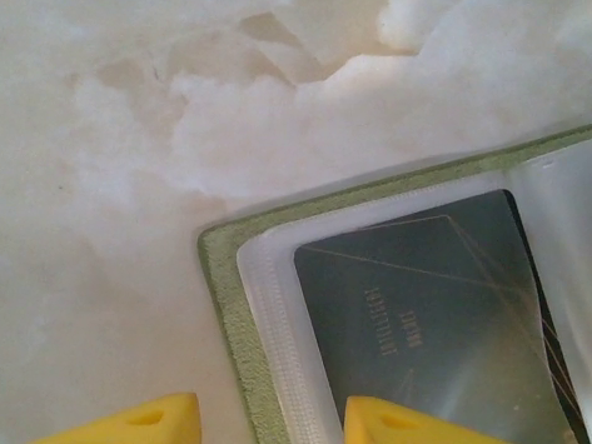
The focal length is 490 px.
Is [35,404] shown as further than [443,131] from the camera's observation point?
No

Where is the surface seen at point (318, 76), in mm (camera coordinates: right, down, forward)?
(5, -36, 124)

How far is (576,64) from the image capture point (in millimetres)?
142

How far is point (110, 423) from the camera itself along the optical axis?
75mm

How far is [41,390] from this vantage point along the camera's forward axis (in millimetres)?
100

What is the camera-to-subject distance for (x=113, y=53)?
11.3cm

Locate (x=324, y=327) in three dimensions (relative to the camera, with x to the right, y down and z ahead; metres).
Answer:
(0.006, 0.023, 0.109)

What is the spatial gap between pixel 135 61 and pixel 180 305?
5.8cm

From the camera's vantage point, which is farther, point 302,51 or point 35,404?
point 302,51

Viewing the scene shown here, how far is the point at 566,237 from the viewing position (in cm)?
13.1

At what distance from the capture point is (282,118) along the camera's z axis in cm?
12.1

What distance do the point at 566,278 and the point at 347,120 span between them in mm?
69

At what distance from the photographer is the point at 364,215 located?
4.49 inches

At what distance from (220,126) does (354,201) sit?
37 mm

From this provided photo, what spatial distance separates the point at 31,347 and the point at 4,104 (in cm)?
5.4

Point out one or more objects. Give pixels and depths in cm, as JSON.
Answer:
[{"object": "card holder", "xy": [224, 312], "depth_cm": 11.1}]

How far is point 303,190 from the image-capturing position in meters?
0.119

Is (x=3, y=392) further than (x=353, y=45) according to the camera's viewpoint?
No
